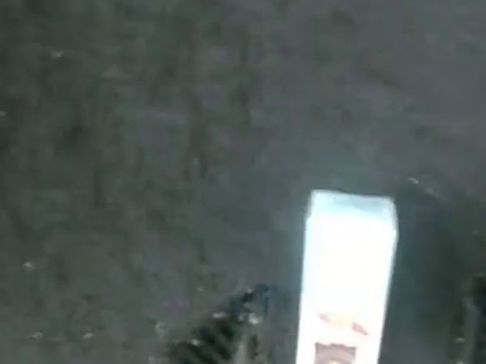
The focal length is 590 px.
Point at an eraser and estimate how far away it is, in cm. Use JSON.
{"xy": [344, 333], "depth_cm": 12.3}
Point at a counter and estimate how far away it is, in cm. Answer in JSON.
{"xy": [73, 75], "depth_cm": 11.2}
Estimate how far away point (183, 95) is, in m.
0.114
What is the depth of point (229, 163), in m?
0.119
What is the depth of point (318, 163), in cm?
11.9
